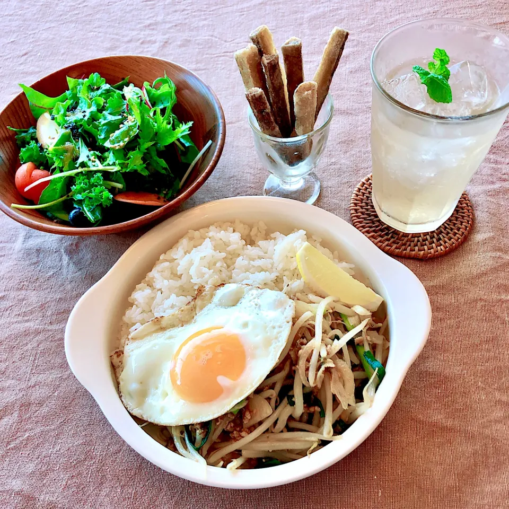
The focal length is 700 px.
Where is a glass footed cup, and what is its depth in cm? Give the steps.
Location: (293, 157)
Edges: (276, 195), (329, 94)
Size in pixels = √((329 − 276)² + (195 − 94)²) = 114 px
True size ≈ 8.3 cm
Depth = focal length × true size / size in pixels = 700 × 8.3 / 114 = 51.0 cm
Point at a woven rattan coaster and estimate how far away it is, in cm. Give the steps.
Location: (410, 240)
Edges: (352, 217), (465, 237)
Size in pixels = √((465 − 352)² + (237 − 217)²) = 115 px
True size ≈ 8.5 cm
Depth = focal length × true size / size in pixels = 700 × 8.5 / 115 = 51.7 cm
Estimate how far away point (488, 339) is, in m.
0.471
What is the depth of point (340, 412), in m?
0.436
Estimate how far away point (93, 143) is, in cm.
53.4
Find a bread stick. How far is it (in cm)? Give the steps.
Location: (268, 48)
Edges: (259, 27), (288, 111)
Size in pixels = √((288 − 259)² + (111 − 27)²) = 89 px
True size ≈ 5.9 cm
Depth = focal length × true size / size in pixels = 700 × 5.9 / 89 = 46.4 cm
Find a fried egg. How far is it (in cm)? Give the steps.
Location: (204, 353)
Edges: (124, 404), (291, 301)
Size in pixels = √((291 − 124)² + (404 − 301)²) = 196 px
True size ≈ 12.5 cm
Depth = focal length × true size / size in pixels = 700 × 12.5 / 196 = 44.6 cm
